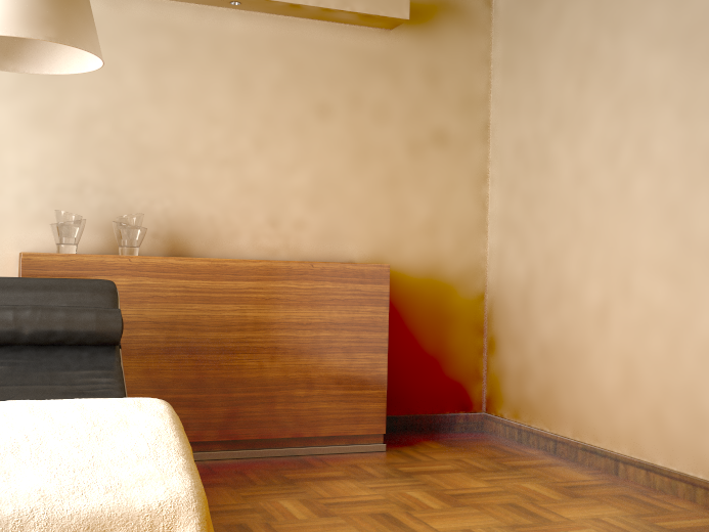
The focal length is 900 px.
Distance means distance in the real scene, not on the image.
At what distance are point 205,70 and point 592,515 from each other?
273cm

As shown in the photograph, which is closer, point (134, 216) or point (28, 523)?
point (28, 523)

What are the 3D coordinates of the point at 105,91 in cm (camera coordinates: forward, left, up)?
(430, 119, 84)

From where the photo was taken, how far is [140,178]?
4.36 metres

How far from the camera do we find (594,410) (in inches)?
163

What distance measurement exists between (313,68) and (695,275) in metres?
2.19

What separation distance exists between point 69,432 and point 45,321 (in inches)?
42.1

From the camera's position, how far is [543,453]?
443 cm

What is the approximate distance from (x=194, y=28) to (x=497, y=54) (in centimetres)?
169

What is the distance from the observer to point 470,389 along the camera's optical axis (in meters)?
5.02

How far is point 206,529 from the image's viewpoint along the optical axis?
192cm

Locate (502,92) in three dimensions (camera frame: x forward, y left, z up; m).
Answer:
(4.95, -0.82, 0.96)

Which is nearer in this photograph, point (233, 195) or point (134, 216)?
point (134, 216)

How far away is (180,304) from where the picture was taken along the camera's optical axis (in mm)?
3990

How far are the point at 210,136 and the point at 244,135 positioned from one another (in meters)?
0.17

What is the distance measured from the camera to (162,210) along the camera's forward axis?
4.40m

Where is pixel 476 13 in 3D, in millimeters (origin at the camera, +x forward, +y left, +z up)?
(5036, -685, 1420)

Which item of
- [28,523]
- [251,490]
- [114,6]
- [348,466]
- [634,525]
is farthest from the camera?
[114,6]

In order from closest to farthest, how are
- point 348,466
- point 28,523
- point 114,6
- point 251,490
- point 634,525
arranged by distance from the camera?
point 28,523 → point 634,525 → point 251,490 → point 348,466 → point 114,6

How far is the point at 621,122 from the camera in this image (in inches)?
158

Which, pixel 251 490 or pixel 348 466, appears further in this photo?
pixel 348 466

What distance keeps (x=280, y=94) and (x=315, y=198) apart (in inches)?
22.3

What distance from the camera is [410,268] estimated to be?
4889 millimetres
